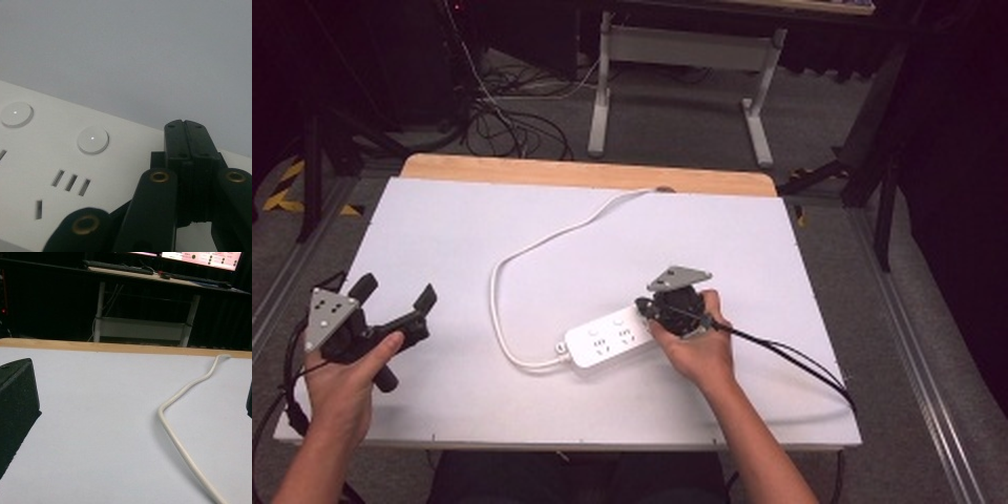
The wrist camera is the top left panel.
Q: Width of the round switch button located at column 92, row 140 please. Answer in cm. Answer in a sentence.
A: The width across the round switch button located at column 92, row 140 works out to 1.4 centimeters.
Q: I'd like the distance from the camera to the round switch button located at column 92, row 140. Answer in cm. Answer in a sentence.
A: Relative to the camera, the round switch button located at column 92, row 140 sits at a depth of 11.0 centimeters.
